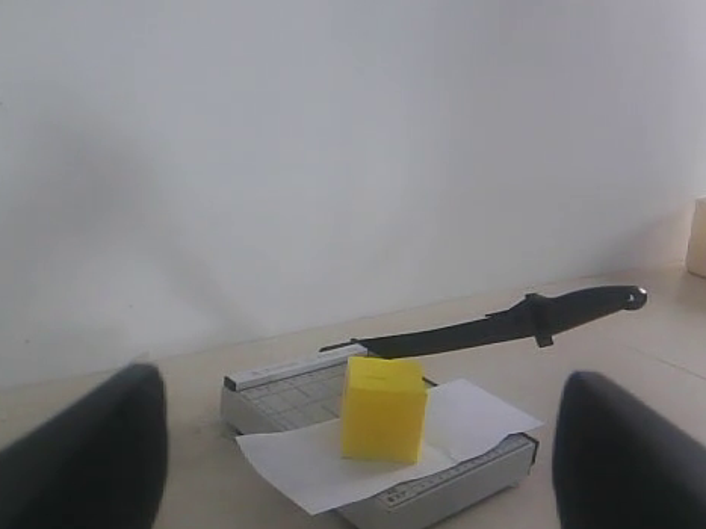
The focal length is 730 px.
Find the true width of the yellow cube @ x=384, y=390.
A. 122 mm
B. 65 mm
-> B
